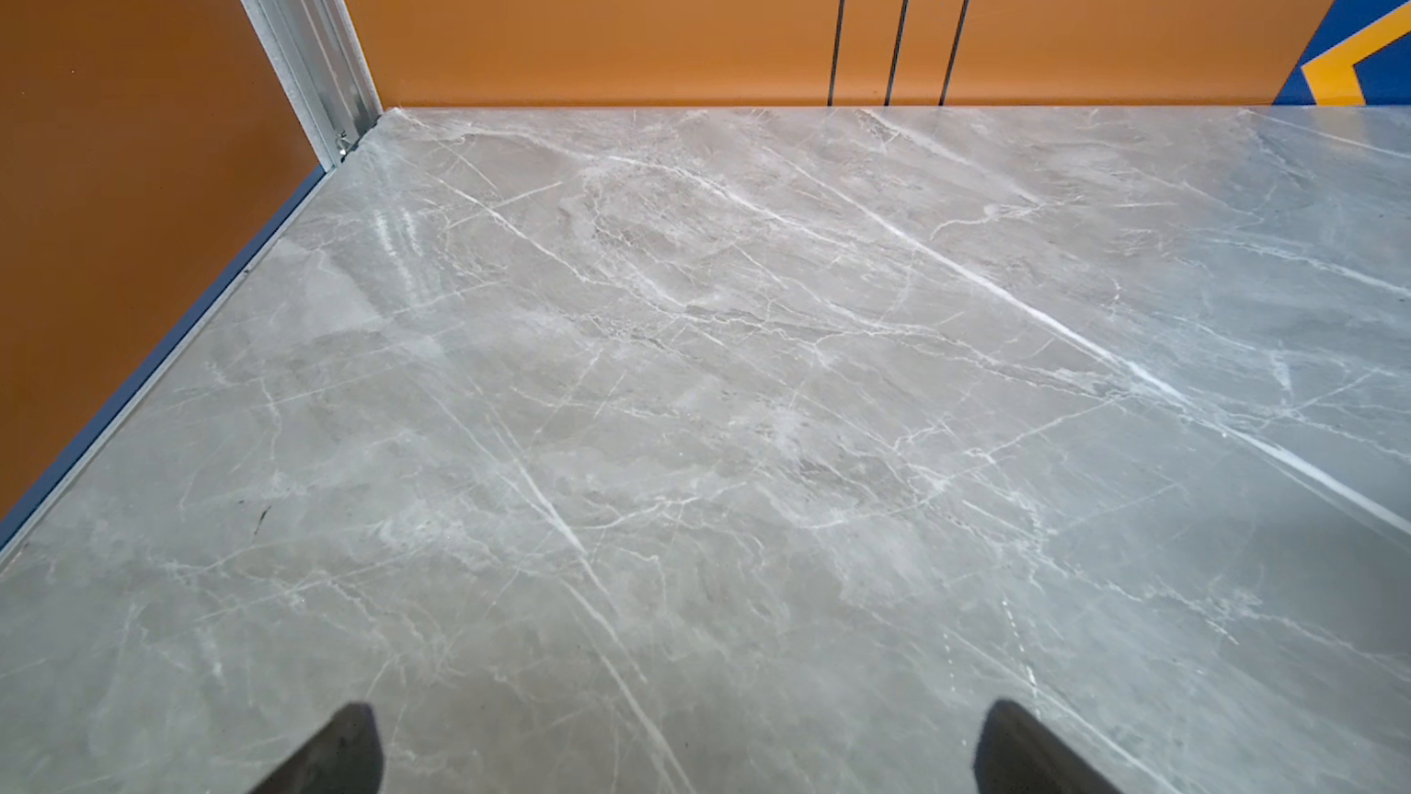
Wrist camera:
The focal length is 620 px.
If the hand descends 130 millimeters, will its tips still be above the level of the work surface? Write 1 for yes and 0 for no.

0

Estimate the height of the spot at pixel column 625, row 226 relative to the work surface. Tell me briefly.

Its height is 0 millimeters.

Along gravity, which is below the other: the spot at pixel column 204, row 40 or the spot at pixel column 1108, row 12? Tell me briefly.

The spot at pixel column 1108, row 12 is lower.

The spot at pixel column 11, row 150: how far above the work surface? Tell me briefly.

It's 59 millimeters up.

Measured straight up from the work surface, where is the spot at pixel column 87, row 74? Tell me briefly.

It's 67 millimeters up.

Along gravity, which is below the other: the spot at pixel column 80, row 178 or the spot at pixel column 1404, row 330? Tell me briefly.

It's the spot at pixel column 1404, row 330.

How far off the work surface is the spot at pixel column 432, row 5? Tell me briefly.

It's 43 millimeters up.

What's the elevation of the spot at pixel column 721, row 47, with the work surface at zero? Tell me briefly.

Its height is 17 millimeters.

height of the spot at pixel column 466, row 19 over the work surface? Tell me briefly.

Its height is 35 millimeters.

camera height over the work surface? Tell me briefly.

It's 173 millimeters up.

